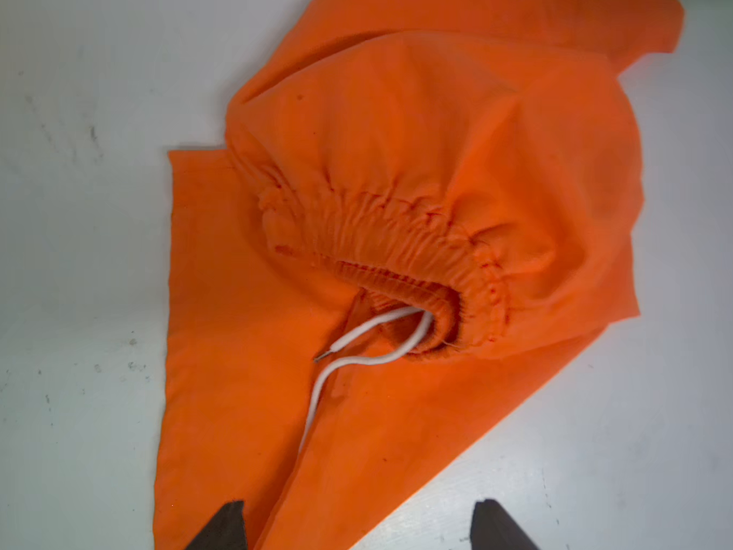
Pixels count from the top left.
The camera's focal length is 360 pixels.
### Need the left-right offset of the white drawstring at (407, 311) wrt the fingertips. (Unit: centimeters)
2.8 right

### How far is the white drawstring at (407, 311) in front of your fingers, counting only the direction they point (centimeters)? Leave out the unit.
15.1

